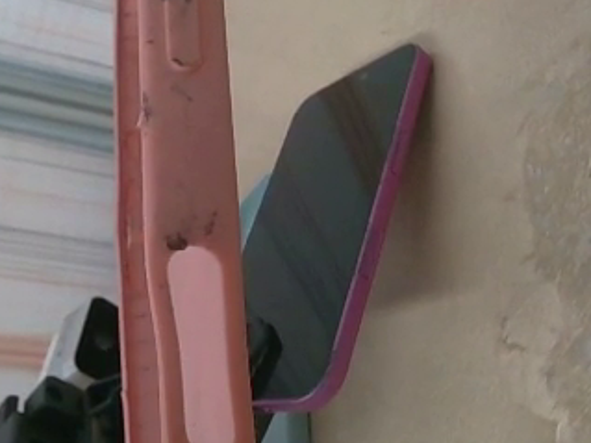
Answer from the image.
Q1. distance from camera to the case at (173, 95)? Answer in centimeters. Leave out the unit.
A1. 7.8

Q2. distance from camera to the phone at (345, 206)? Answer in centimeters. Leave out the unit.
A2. 25.4

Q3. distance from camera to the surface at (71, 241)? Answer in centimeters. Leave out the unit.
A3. 70.7

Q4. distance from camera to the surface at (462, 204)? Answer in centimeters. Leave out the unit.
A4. 25.2

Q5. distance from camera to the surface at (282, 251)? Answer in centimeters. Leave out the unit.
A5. 27.1

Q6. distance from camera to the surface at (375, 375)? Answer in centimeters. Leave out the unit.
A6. 27.9

